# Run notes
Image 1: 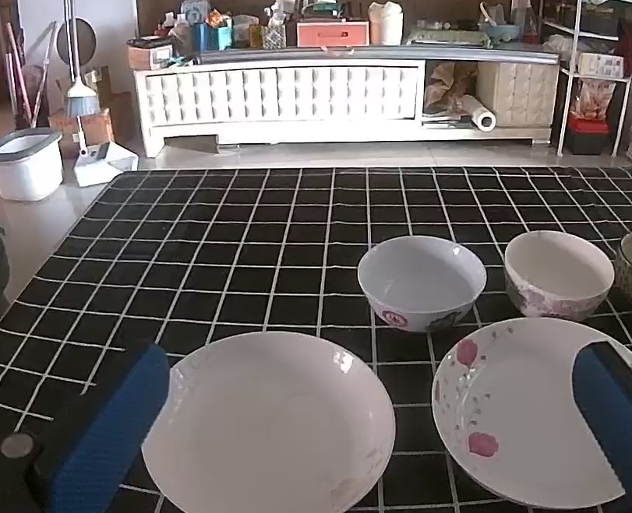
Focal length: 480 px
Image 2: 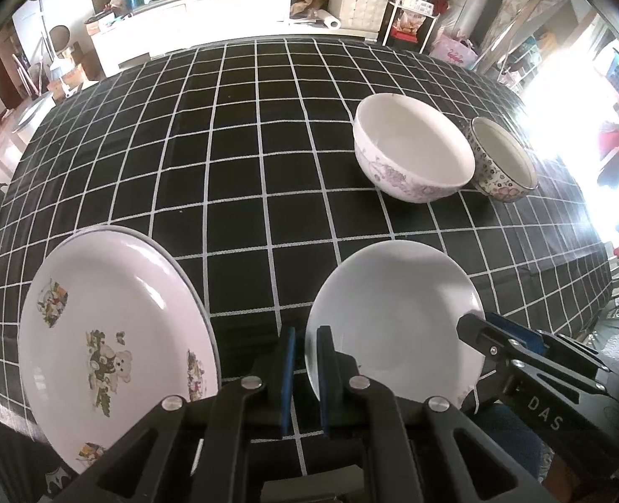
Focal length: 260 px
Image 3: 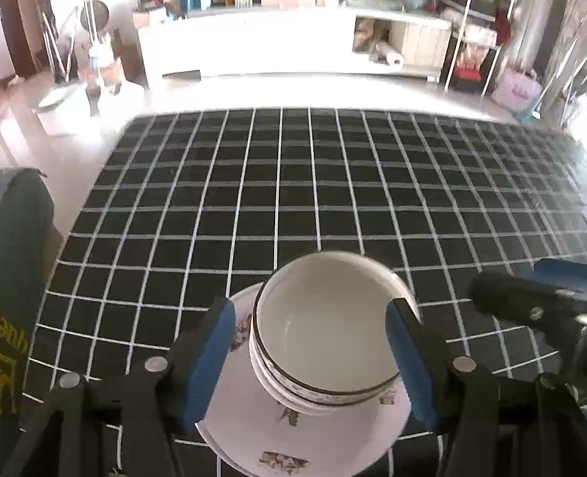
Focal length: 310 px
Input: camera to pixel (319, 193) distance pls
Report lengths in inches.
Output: About 14.5 in
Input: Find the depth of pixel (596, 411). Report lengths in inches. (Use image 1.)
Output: About 3.6 in
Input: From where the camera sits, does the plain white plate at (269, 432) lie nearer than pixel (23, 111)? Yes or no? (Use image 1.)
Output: Yes
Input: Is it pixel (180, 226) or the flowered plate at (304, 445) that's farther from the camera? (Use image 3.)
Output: Pixel (180, 226)
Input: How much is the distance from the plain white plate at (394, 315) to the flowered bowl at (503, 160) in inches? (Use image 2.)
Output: About 9.5 in
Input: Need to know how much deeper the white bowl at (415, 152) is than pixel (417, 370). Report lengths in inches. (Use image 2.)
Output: About 3.3 in
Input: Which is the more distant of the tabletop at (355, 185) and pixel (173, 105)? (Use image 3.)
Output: Pixel (173, 105)
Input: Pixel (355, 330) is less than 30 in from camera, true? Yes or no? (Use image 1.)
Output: Yes
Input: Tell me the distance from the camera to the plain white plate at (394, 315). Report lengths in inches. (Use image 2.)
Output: About 5.9 in
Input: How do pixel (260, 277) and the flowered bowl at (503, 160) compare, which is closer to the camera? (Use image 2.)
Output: Pixel (260, 277)
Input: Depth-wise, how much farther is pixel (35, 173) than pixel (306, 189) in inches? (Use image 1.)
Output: About 34.3 in
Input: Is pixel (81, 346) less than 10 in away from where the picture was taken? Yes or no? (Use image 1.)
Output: No
